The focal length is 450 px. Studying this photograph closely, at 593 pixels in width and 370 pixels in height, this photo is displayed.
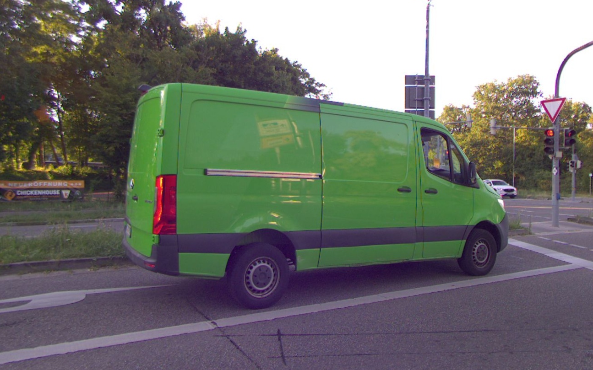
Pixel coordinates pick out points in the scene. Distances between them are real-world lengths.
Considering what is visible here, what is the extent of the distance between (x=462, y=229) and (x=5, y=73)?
72.8ft

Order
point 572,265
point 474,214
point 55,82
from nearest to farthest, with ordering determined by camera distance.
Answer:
point 474,214
point 572,265
point 55,82

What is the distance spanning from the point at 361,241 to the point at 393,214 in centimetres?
61

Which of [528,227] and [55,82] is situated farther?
[55,82]

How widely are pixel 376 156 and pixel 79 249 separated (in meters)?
4.74

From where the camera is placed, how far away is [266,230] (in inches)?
207

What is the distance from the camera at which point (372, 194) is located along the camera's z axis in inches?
225

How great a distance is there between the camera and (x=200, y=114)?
4.68m

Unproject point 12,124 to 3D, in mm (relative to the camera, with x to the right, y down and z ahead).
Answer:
(-13432, -2750, 21626)

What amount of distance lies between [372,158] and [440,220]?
1428 mm

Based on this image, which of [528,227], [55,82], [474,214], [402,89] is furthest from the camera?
[55,82]

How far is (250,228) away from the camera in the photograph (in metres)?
5.12

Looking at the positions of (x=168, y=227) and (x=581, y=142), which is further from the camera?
(x=581, y=142)

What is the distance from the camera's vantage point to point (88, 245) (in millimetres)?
7347

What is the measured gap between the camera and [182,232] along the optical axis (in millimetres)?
4552

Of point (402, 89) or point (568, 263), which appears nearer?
point (568, 263)

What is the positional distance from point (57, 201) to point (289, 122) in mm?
19014

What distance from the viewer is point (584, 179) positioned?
59910 mm

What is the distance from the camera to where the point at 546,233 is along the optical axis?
37.6 feet

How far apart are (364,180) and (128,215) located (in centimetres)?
281

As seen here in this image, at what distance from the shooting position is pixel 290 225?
5.12 m

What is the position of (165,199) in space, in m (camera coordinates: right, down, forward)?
(-1.28, 0.13, 4.47)

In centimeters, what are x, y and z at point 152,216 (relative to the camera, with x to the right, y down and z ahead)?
(-141, 29, 447)
